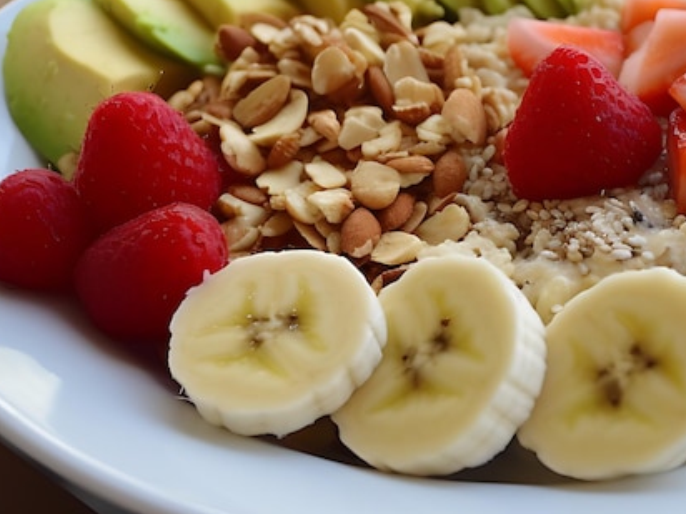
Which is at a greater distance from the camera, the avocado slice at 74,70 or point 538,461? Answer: the avocado slice at 74,70
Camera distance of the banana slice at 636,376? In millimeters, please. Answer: 257 millimeters
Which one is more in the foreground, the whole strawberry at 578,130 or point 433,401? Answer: point 433,401
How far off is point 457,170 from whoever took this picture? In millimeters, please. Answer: 314 millimeters
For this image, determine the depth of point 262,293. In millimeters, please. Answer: 273 millimeters
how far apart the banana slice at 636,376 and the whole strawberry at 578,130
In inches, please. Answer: 2.2 inches
